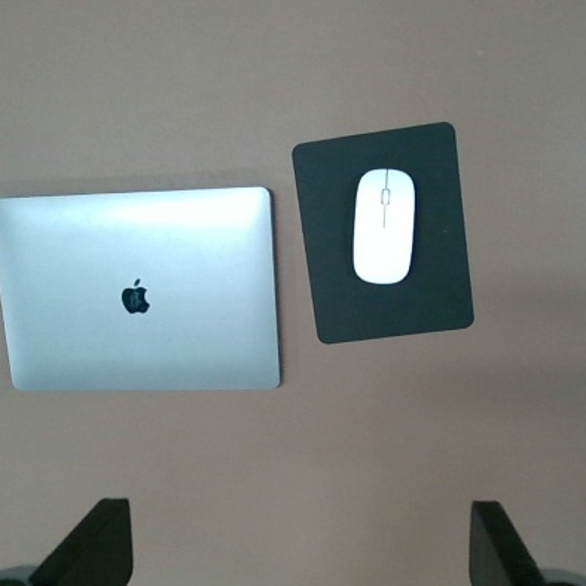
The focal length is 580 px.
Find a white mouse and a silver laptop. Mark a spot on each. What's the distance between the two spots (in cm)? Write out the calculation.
White mouse: pixel (385, 191), depth ≈ 56.5 cm
Silver laptop: pixel (134, 290), depth ≈ 60.9 cm
Offset across the image ≈ 27.9 cm
Depth offset = 60.9 - 56.5 = 4.4 cm
Distance = √(offset across the image² + depth offset²) = √(27.9² + 4.4²) = 28.2 cm
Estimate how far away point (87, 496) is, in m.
0.663
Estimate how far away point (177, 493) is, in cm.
65.4
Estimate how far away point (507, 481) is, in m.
0.624
